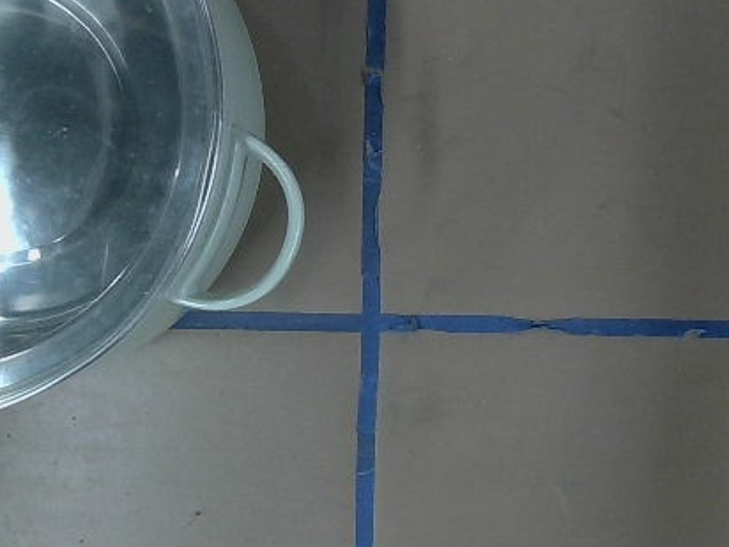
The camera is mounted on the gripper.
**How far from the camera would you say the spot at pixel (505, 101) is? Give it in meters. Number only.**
0.432

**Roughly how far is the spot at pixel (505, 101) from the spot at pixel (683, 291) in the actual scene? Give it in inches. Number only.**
5.5

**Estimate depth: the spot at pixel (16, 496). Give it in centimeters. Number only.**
44.3

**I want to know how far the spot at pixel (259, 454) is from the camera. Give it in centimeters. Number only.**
44.4

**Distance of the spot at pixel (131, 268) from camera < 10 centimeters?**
No.

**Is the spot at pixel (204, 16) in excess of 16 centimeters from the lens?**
Yes.

